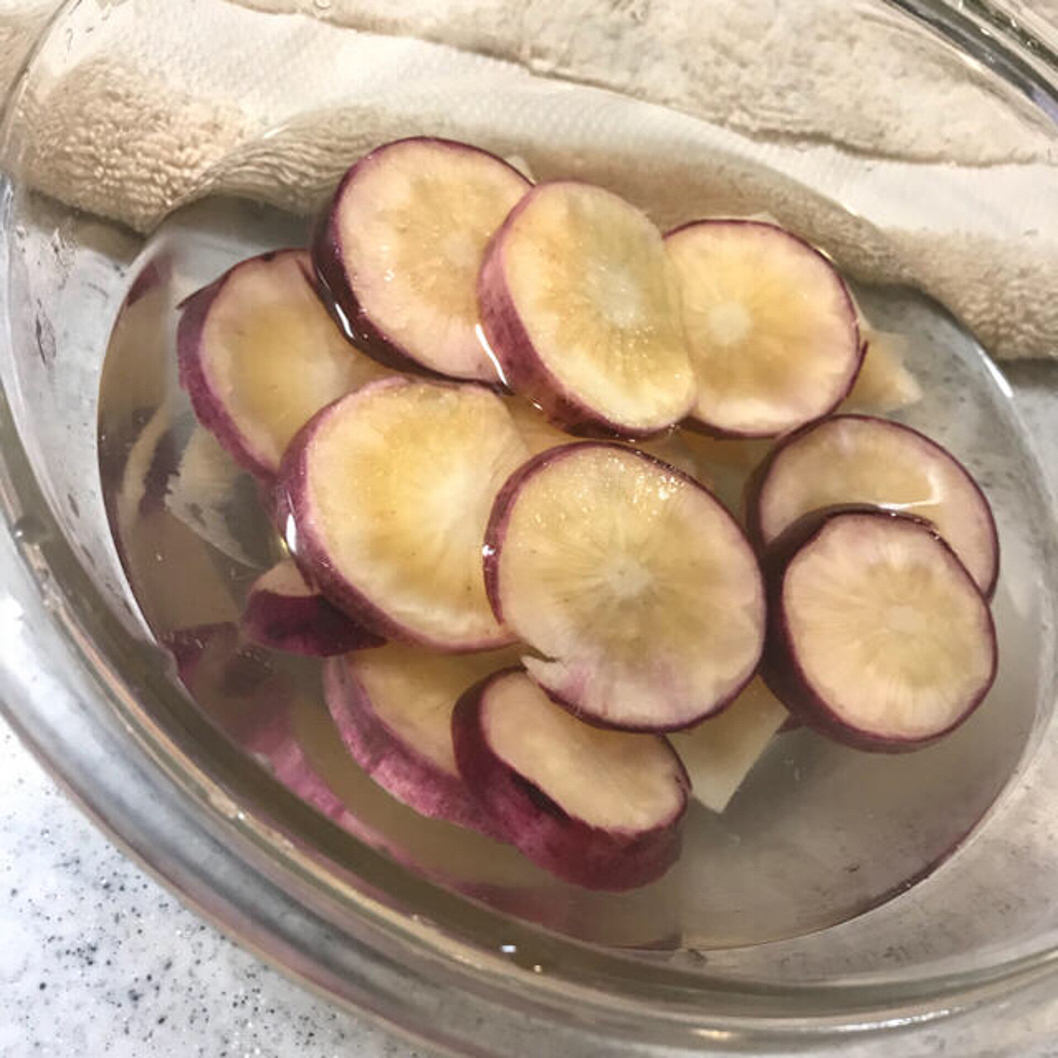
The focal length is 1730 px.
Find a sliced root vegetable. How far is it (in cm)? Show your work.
Location: (624, 587)
Edges: (524, 465), (723, 703)
Size in pixels = √((723 - 524)² + (703 - 465)²) = 310 px
Real size ≈ 4.9 cm
Depth = focal length × real size / size in pixels = 1730 × 4.9 / 310 = 27.3 cm
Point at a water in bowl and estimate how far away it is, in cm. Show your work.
Location: (728, 860)
Edges: (100, 457), (986, 807)
Size in pixels = √((986 - 100)² + (807 - 457)²) = 953 px
Real size ≈ 16.6 cm
Depth = focal length × real size / size in pixels = 1730 × 16.6 / 953 = 30.1 cm
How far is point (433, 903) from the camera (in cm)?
24.8
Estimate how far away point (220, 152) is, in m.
0.35
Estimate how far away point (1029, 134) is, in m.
0.36
